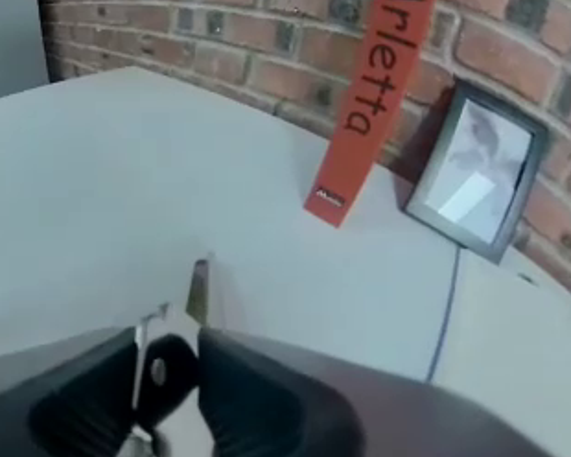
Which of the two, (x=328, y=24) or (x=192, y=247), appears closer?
(x=192, y=247)

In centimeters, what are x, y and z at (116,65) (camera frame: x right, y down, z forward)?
(-36.6, -38.8, 50.0)

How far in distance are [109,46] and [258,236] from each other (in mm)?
622

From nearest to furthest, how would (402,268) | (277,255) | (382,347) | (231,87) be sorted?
1. (382,347)
2. (277,255)
3. (402,268)
4. (231,87)

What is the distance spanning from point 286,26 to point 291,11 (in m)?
0.021

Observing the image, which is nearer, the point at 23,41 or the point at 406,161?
the point at 406,161

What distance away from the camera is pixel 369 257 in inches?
9.72

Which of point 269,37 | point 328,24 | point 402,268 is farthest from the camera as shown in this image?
point 269,37

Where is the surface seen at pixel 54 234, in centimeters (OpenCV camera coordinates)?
(-16.6, 0.9, 15.7)

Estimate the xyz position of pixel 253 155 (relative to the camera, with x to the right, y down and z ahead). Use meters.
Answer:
(-0.034, -0.082, 0.311)

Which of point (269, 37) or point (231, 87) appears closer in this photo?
point (269, 37)

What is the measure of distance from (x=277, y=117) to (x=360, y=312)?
31.2cm

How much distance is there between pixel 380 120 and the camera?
190 millimetres

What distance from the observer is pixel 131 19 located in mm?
416

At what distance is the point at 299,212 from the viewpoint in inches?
10.27

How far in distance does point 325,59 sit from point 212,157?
20.0cm

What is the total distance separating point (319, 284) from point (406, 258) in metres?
0.094

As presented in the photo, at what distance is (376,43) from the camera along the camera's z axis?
0.163 meters

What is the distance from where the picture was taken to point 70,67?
0.586 metres

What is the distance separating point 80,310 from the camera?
0.133 meters

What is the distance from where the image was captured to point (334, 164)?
0.223 metres

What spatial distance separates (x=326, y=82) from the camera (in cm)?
35.5

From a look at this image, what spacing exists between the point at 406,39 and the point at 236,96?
0.325 metres
